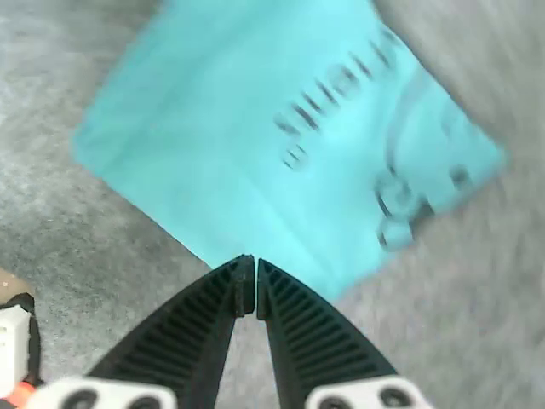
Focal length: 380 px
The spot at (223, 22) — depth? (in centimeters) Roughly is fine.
About 19 cm
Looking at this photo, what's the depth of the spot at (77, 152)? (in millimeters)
About 206 mm
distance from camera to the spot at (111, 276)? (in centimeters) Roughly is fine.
About 23 cm
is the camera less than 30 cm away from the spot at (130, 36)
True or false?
True
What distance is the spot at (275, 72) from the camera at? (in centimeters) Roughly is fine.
About 19 cm
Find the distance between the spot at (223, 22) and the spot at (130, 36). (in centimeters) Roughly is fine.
About 5 cm
